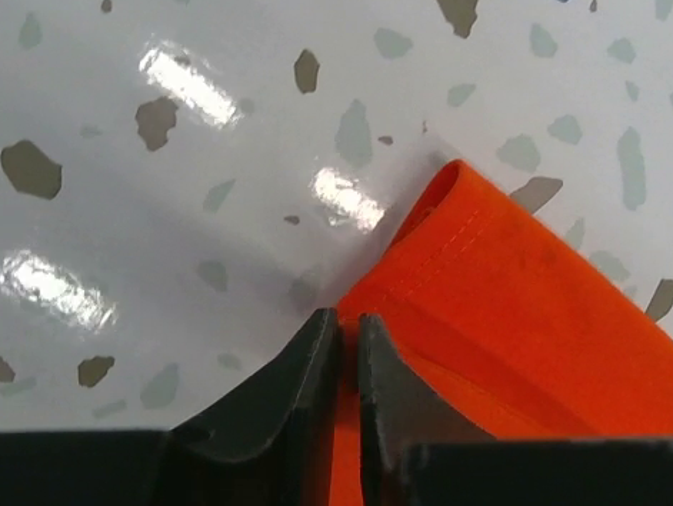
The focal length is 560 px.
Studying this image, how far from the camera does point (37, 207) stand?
0.175 metres

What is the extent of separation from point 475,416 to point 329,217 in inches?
3.34

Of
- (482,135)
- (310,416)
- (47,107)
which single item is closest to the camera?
(310,416)

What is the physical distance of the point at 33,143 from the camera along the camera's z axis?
172 mm

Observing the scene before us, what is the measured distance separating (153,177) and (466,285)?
0.109 m

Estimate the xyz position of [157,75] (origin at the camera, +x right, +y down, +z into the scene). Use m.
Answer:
(-0.055, -0.055, 0.175)

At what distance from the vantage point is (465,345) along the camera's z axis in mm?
196

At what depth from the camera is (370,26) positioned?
18.4cm

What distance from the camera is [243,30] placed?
177 mm

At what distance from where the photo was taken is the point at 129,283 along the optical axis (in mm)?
182

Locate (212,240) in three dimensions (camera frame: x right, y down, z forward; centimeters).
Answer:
(-4.0, -0.4, 18.5)

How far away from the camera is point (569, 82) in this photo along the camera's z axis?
0.199 metres

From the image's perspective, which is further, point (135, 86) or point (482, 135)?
point (482, 135)

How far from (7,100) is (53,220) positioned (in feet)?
0.123

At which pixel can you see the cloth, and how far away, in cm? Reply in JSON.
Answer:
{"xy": [555, 342], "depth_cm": 20.2}

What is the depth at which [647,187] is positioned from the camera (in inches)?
8.28

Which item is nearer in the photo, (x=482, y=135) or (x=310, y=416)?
(x=310, y=416)

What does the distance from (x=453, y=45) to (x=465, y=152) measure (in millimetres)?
38
